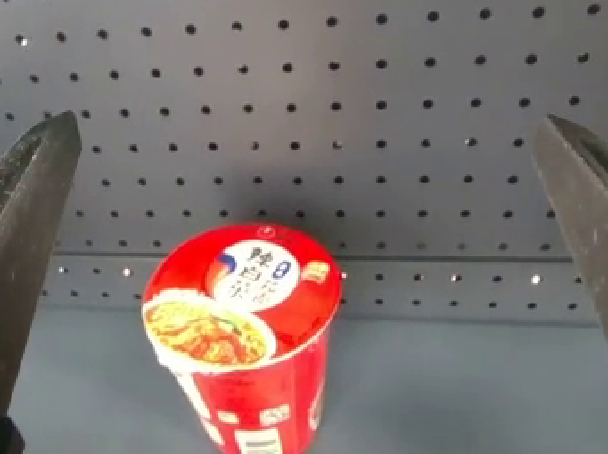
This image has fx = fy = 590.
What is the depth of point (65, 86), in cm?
33.5
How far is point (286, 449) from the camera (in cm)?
31.7
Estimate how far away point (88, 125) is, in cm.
34.8
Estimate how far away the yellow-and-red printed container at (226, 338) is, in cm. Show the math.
Real size ≈ 8.6 cm
Edges: (145, 326), (324, 354)
Size in pixels = √((324 - 145)² + (354 - 326)²) = 181 px
Distance from the camera = focal length · real size / size in pixels = 590 · 8.6 / 181 = 28.0 cm
